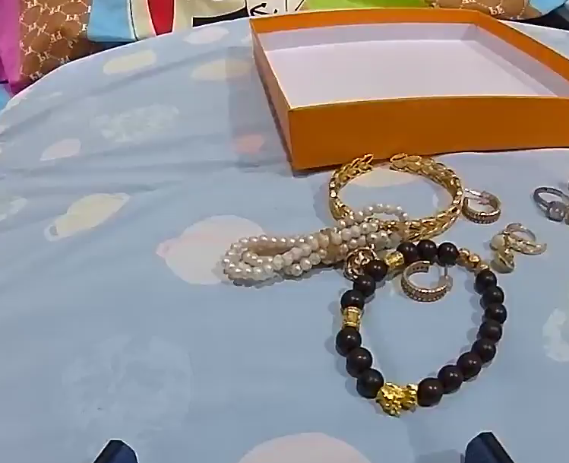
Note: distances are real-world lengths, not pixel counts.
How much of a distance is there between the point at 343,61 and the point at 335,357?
0.264 metres

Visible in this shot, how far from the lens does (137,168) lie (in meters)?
0.247

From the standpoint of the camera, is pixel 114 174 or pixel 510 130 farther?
pixel 114 174

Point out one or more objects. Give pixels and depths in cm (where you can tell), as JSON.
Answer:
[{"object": "black bead bracelet", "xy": [494, 305]}, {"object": "gold bangle", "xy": [430, 206]}, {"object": "pearl strand", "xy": [298, 252]}, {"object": "empty orange box", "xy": [456, 118], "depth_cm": 21.4}]

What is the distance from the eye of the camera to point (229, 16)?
0.505 m

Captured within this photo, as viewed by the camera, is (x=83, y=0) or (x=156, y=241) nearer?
(x=156, y=241)

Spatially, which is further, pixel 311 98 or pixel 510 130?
pixel 311 98

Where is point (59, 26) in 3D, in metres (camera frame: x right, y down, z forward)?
(-0.278, -0.269, 0.501)

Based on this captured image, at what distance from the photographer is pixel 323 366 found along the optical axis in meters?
0.140

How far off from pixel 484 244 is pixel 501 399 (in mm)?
71

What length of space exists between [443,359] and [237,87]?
9.60 inches

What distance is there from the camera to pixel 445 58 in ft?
1.134

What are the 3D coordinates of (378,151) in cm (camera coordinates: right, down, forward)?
(4.5, -3.9, 22.2)

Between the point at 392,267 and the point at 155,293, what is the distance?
0.089 m

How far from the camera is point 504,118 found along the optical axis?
216 millimetres

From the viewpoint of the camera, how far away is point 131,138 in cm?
27.6

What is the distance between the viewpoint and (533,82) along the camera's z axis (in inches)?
12.06

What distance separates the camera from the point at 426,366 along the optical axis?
0.445ft
